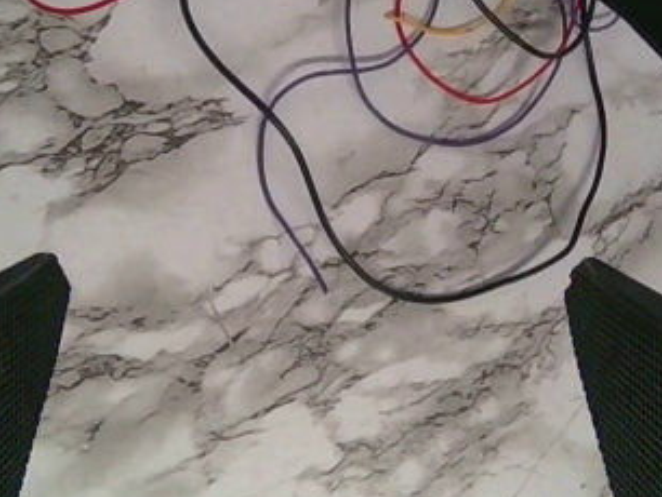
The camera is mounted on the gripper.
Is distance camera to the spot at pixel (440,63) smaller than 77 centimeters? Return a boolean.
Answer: True
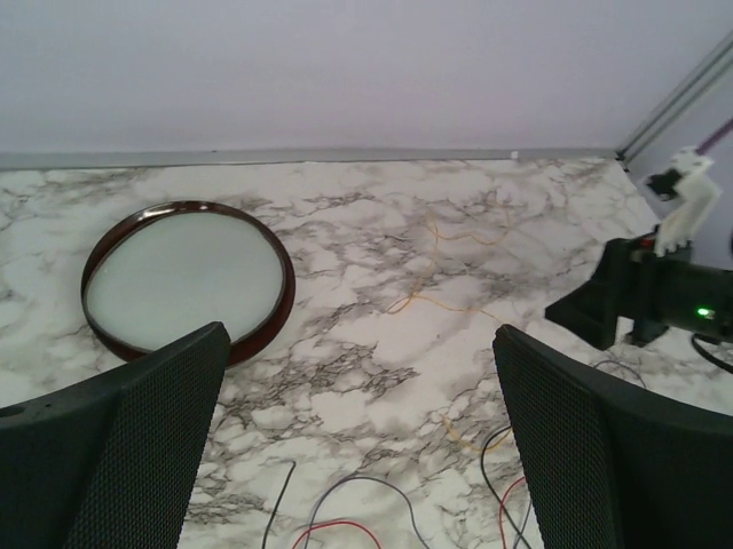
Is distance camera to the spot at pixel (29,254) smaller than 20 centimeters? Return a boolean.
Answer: False
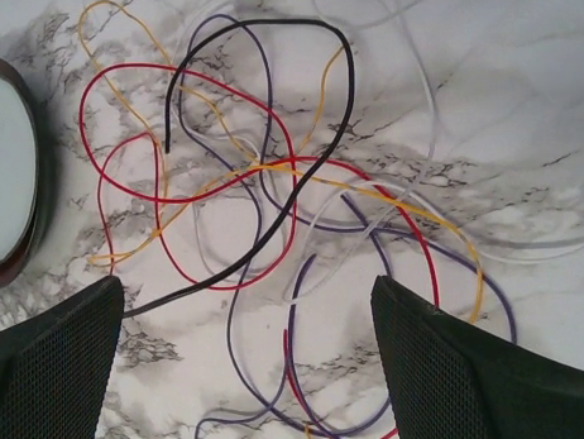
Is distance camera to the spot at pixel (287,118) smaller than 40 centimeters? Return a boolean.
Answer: True
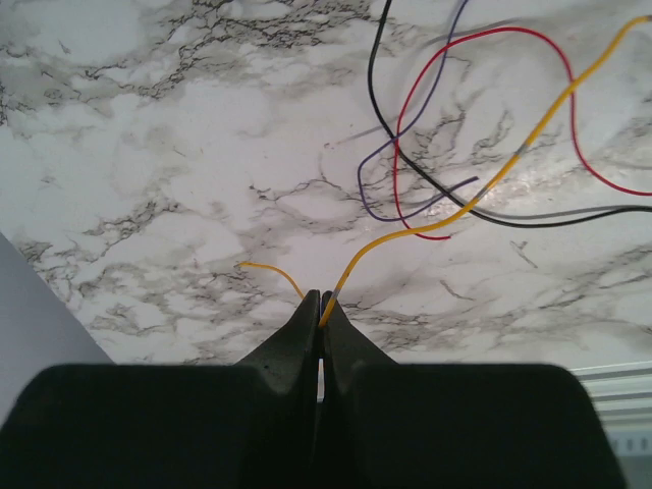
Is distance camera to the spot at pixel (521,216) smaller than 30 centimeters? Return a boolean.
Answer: True
